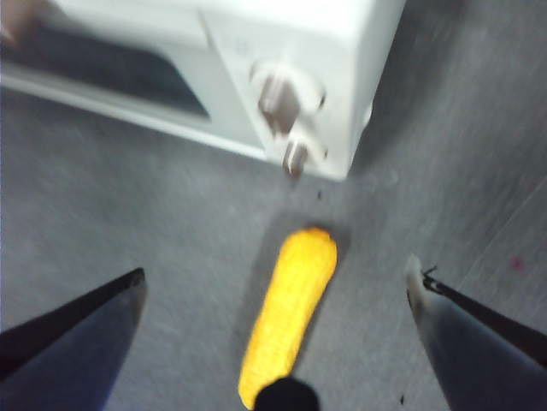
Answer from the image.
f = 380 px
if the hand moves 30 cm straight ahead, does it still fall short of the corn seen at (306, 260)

no

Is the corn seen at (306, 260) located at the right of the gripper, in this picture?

yes

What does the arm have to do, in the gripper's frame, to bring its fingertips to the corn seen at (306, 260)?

2.0 cm to the right, then 6.9 cm down, then 13.5 cm forward

